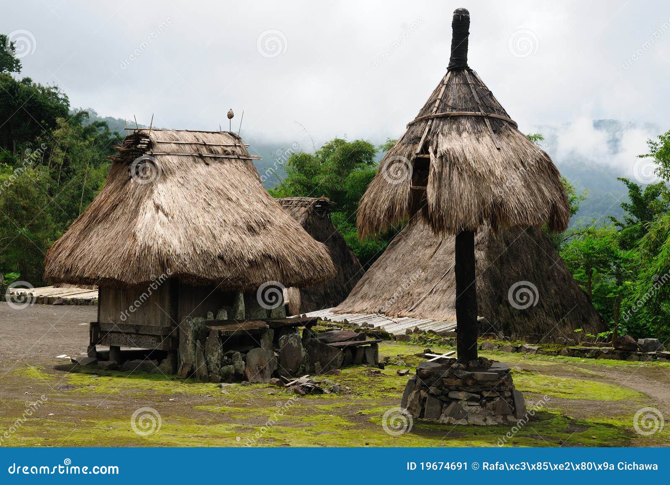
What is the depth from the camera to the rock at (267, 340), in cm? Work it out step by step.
Edges: (268, 328), (267, 349)
True span across the view ≈ 35.3 cm
Span in pixels = √((268 − 267)² + (349 − 328)²) = 21 px
Focal length ≈ 660 px
Distance from the camera = focal length × true span / span in pixels = 660 × 35.3 / 21 = 1109.4 cm
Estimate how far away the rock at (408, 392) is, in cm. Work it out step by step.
Edges: (415, 376), (401, 407)
True span across the view ≈ 41.0 cm
Span in pixels = √((415 − 401)² + (407 − 376)²) = 34 px
Distance from the camera = focal length × true span / span in pixels = 660 × 41.0 / 34 = 795.9 cm
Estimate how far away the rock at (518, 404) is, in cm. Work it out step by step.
Edges: (516, 390), (520, 419)
True span across the view ≈ 33.9 cm
Span in pixels = √((520 − 516)² + (419 − 390)²) = 29 px
Distance from the camera = focal length × true span / span in pixels = 660 × 33.9 / 29 = 771.5 cm
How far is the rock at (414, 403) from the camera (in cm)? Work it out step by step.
Edges: (417, 390), (413, 416)
True span across the view ≈ 30.1 cm
Span in pixels = √((417 − 413)² + (416 − 390)²) = 26 px
Distance from the camera = focal length × true span / span in pixels = 660 × 30.1 / 26 = 764.1 cm
